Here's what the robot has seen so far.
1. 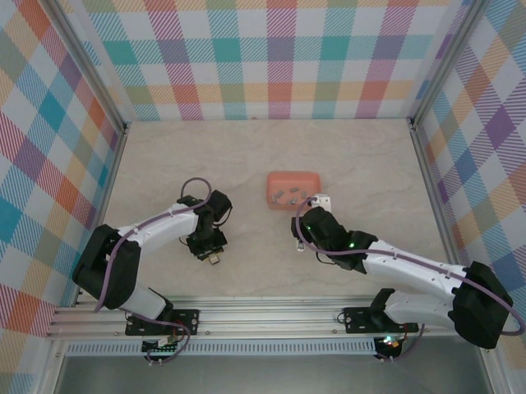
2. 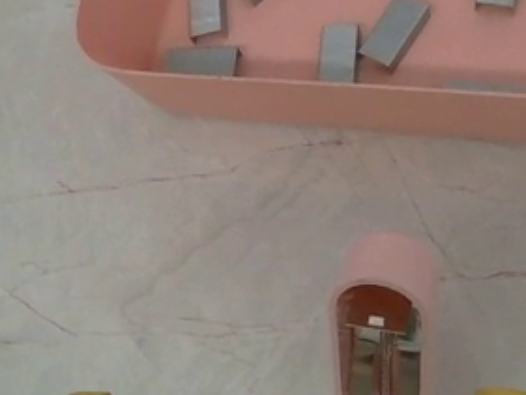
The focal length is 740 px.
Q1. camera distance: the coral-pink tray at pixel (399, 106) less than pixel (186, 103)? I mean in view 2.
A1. yes

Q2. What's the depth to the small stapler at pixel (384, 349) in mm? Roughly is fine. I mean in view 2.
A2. about 161 mm

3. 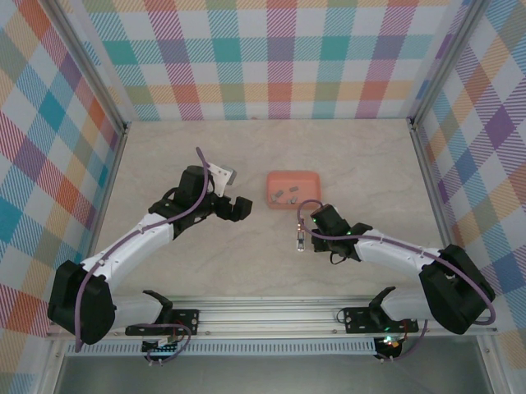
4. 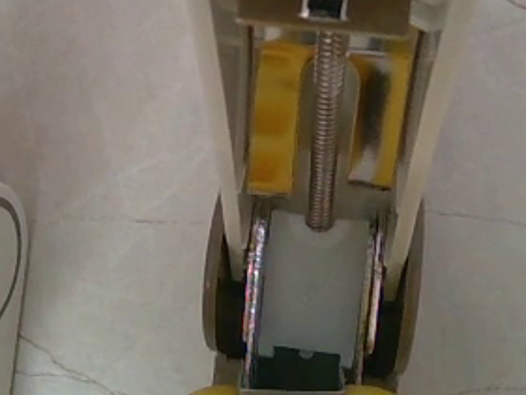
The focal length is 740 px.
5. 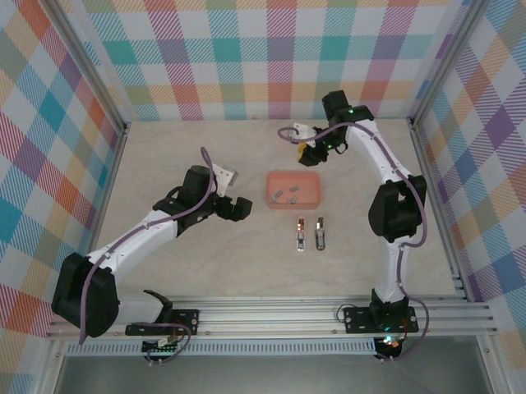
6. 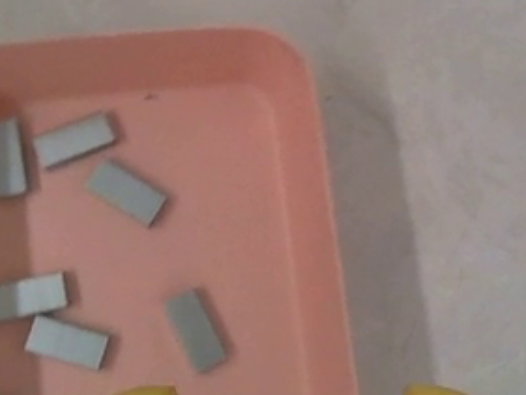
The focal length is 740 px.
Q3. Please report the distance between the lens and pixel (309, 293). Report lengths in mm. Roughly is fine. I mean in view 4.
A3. about 96 mm

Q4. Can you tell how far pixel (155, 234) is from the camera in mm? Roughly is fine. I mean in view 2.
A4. about 246 mm

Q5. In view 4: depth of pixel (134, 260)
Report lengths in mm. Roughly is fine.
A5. about 121 mm

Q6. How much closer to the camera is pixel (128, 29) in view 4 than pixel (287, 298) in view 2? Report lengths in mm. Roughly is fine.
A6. 107 mm

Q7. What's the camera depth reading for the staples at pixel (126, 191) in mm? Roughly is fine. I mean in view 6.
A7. about 260 mm

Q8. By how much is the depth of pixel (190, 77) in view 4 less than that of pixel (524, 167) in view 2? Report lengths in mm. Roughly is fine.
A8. 101 mm

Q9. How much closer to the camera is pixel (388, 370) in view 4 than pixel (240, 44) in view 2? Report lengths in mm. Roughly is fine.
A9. 164 mm

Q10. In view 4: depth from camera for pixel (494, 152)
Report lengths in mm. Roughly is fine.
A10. about 113 mm

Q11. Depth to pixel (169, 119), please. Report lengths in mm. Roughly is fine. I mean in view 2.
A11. about 261 mm

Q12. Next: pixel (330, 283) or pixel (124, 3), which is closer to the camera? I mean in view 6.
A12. pixel (330, 283)

